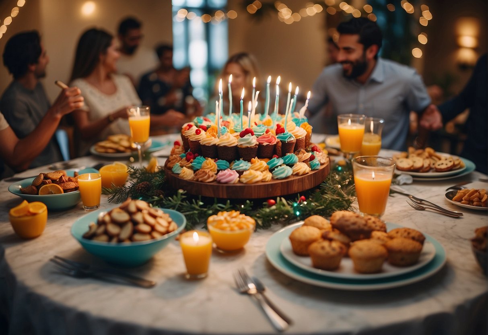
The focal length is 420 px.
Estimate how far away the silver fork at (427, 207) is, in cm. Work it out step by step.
Endpoints: (406, 200), (462, 215)
Physical size ~ 26.8 cm
Size in pixels = sqrt((462 - 406)**2 + (215 - 200)**2) = 58 px
Distance from the camera = focal length * physical size / size in pixels = 420 * 26.8 / 58 = 194.1 cm
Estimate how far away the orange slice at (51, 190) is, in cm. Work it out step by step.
Endpoints: (38, 191), (63, 189)
Physical size ~ 10.9 cm
Size in pixels = sqrt((63 - 38)**2 + (191 - 189)**2) = 25 px
Distance from the camera = focal length * physical size / size in pixels = 420 * 10.9 / 25 = 183.1 cm
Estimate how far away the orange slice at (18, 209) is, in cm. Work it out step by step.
Endpoints: (10, 215), (28, 203)
Physical size ~ 8.5 cm
Size in pixels = sqrt((28 - 10)**2 + (215 - 203)**2) = 22 px
Distance from the camera = focal length * physical size / size in pixels = 420 * 8.5 / 22 = 162.3 cm
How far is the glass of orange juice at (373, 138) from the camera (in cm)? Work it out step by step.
Endpoints: (375, 117), (370, 155)
Physical size ~ 23.3 cm
Size in pixels = sqrt((375 - 370)**2 + (155 - 117)**2) = 38 px
Distance from the camera = focal length * physical size / size in pixels = 420 * 23.3 / 38 = 257.5 cm
